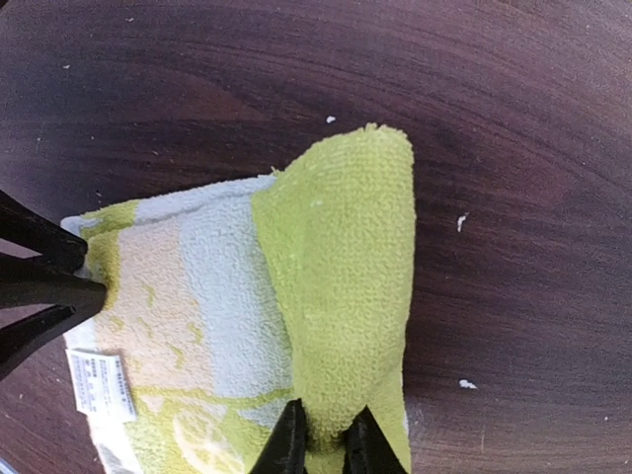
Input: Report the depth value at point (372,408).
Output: Roughly 0.083 meters
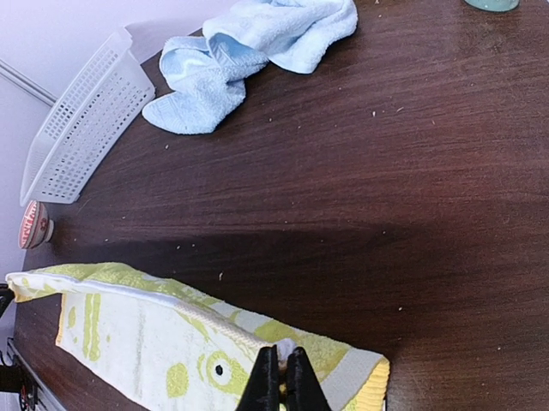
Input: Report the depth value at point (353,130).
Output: Roughly 0.240 meters
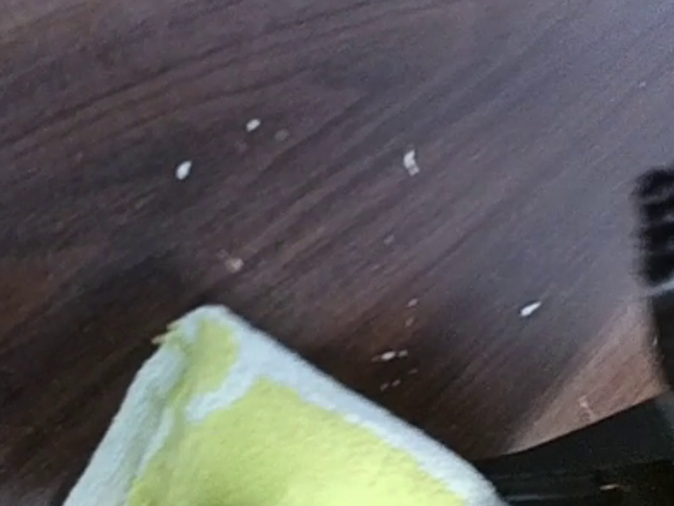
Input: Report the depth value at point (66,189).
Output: Roughly 0.117 meters
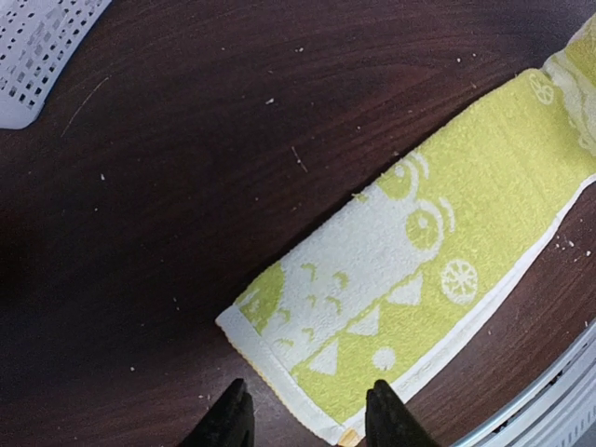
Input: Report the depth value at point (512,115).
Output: Roughly 0.206 meters
